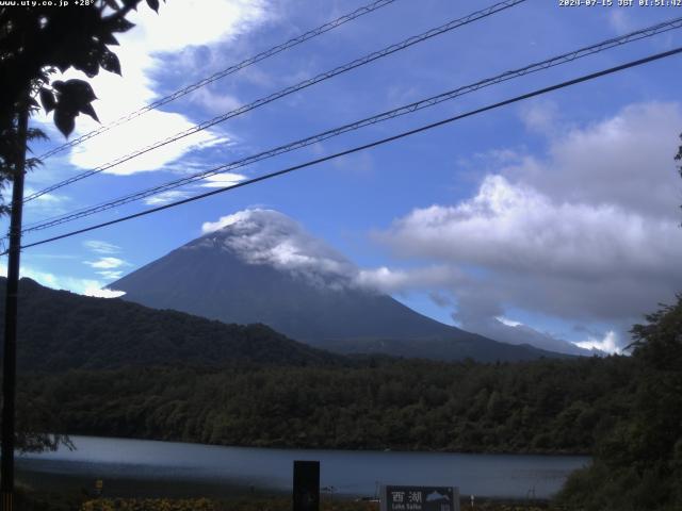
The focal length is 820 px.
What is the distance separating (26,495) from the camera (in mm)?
19031

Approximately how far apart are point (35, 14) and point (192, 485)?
40.1m

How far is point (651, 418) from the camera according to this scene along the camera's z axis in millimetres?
19000

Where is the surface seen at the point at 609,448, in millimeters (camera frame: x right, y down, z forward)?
(6647, 4797, 20250)

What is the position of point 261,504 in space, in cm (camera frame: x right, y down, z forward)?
(-213, 668, 2191)

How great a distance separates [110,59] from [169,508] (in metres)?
16.7

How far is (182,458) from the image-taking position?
7462 cm

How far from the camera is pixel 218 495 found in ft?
112

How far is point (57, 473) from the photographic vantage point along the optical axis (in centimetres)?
4847

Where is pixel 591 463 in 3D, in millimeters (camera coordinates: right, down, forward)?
(7775, 6454, 25297)

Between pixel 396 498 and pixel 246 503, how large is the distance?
12309mm

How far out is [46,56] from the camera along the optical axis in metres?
3.43

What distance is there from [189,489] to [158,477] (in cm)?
908

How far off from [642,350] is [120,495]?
63.7 feet

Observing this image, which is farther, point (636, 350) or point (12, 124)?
point (636, 350)

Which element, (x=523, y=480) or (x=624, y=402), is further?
(x=523, y=480)

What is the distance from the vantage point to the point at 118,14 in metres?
3.64

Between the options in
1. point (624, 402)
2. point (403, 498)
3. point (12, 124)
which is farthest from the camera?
point (624, 402)

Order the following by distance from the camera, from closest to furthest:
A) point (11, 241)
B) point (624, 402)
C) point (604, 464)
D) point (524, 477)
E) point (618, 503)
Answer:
point (11, 241) → point (618, 503) → point (604, 464) → point (624, 402) → point (524, 477)

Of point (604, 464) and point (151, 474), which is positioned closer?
point (604, 464)

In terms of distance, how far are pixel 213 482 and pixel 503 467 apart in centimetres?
3239

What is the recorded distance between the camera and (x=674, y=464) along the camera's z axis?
59.0ft

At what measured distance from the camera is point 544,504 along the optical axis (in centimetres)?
2544
